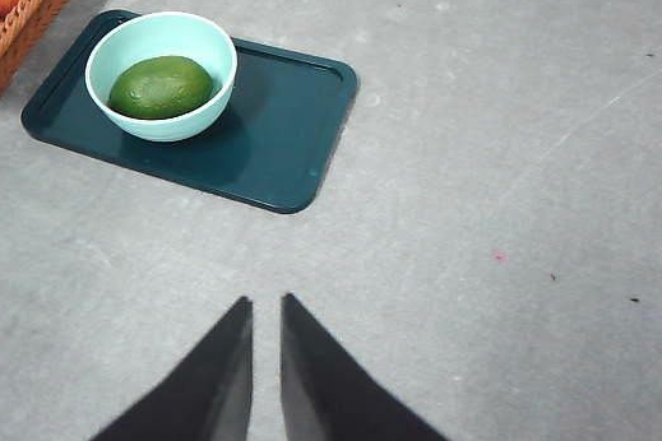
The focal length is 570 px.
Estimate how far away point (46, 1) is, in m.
0.544
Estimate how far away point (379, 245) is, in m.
0.426
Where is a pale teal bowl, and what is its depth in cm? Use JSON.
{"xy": [170, 32], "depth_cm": 48.3}
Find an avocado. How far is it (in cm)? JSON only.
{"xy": [158, 88], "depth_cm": 44.6}
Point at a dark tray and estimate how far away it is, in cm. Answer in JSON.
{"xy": [263, 153], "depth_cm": 47.4}
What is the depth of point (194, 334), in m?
0.396
